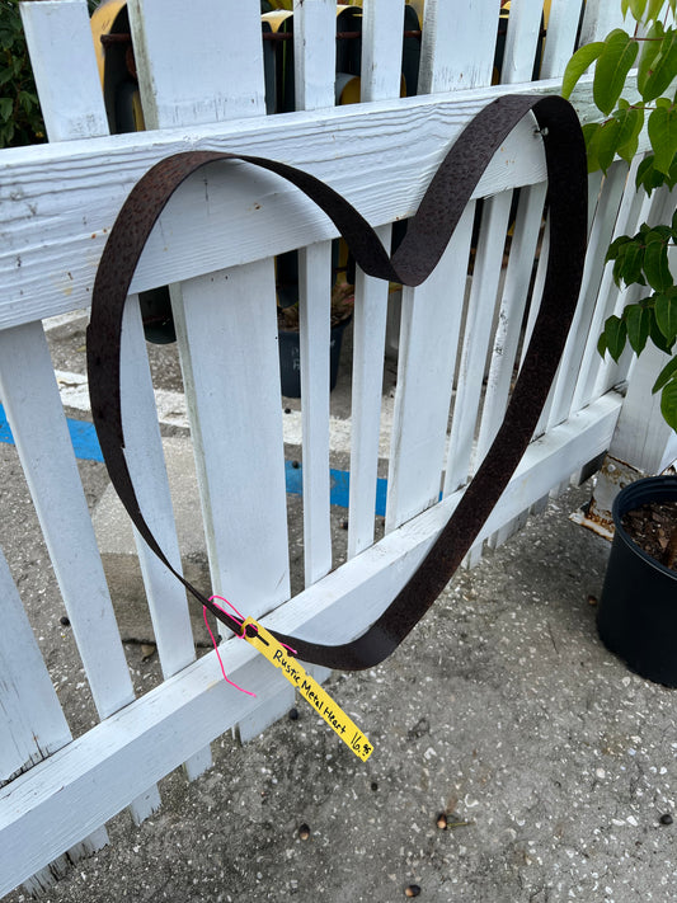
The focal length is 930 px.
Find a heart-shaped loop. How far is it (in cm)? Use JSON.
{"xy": [388, 268], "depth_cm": 86.7}
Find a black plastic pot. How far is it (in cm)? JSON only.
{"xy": [295, 358], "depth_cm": 172.2}
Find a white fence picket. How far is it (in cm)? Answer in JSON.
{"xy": [155, 513], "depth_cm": 90.3}
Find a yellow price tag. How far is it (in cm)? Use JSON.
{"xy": [308, 687], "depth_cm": 94.3}
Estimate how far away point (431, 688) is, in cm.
120.0
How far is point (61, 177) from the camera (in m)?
0.70
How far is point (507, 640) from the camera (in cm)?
127.1
